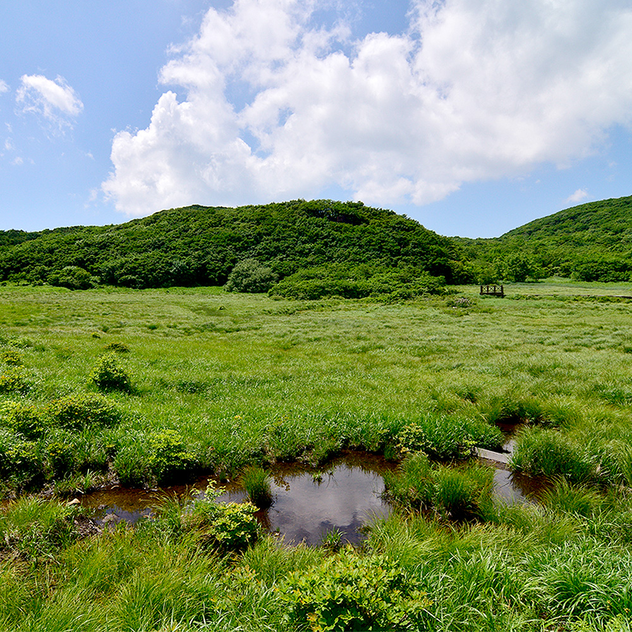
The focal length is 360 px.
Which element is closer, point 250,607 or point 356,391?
point 250,607

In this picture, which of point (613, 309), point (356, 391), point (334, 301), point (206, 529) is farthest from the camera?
point (334, 301)

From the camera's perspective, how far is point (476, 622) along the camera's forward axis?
3.44 m

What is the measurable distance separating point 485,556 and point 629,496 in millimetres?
3360

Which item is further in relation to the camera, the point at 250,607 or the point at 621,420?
the point at 621,420

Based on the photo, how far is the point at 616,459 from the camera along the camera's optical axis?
6.52 meters

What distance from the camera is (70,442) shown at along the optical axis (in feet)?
23.0

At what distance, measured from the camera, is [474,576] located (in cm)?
390

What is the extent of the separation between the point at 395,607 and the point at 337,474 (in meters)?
3.95

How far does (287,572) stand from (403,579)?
53.9 inches

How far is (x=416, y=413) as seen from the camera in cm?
909

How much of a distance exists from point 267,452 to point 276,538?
250cm

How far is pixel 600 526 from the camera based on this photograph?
16.3ft

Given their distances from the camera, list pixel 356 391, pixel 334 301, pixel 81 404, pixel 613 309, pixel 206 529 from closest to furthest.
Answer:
pixel 206 529 < pixel 81 404 < pixel 356 391 < pixel 613 309 < pixel 334 301

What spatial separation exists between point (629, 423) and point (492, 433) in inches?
121

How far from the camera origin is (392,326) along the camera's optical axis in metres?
29.9

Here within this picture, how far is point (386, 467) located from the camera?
24.2 feet

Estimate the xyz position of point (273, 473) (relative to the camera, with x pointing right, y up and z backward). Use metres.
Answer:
(-0.85, -3.14, -7.10)

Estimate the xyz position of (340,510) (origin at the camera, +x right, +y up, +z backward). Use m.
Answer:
(0.42, -3.28, -5.99)

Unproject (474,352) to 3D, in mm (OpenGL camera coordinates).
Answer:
(8051, -1880, -18109)

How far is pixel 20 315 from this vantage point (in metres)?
28.0

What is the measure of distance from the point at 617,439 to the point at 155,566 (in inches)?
336

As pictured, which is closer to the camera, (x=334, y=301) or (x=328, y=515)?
(x=328, y=515)
